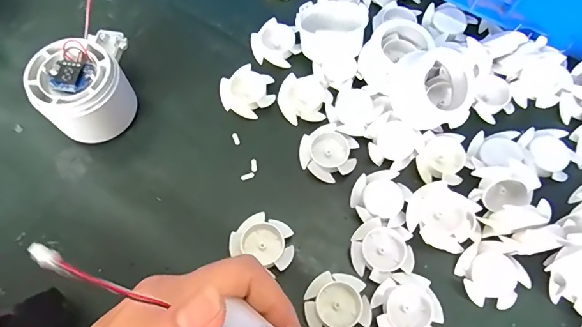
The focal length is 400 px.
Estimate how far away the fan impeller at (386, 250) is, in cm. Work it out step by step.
Edges: (378, 217), (378, 283)
Actual span ≈ 4.3 cm
Span in the image = 283 - 217 = 66 px
Distance from the camera = focal length * actual span / span in the image = 400 * 4.3 / 66 = 26.1 cm
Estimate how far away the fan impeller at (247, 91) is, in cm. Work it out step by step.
Edges: (219, 95), (275, 95)
Actual span ≈ 4.3 cm
Span in the image = 275 - 219 = 56 px
Distance from the camera = focal length * actual span / span in the image = 400 * 4.3 / 56 = 30.7 cm
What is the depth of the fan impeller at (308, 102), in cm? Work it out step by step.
Edges: (277, 99), (332, 99)
Actual span ≈ 4.3 cm
Span in the image = 332 - 277 = 55 px
Distance from the camera = focal length * actual span / span in the image = 400 * 4.3 / 55 = 31.3 cm
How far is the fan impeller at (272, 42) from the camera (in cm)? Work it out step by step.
Edges: (274, 17), (275, 65)
Actual span ≈ 4.0 cm
Span in the image = sqrt((275 - 274)^2 + (65 - 17)^2) = 48 px
Distance from the camera = focal length * actual span / span in the image = 400 * 4.0 / 48 = 33.3 cm
